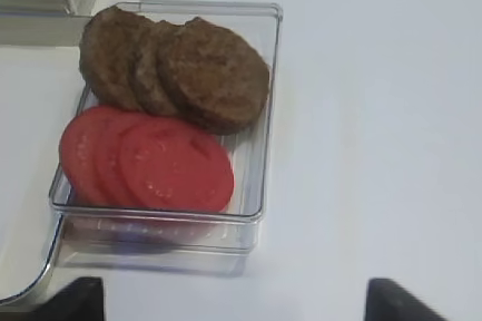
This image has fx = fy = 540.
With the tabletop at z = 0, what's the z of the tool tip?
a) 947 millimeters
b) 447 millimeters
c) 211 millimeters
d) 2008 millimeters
c
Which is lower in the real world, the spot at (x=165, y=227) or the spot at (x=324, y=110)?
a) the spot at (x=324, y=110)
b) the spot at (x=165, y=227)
a
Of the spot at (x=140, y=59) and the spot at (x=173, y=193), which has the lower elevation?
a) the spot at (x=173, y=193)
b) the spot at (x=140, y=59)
a
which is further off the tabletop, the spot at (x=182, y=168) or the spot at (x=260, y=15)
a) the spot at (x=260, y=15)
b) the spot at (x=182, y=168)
a
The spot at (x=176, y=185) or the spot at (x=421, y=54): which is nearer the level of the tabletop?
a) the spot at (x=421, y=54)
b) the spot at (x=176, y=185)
a
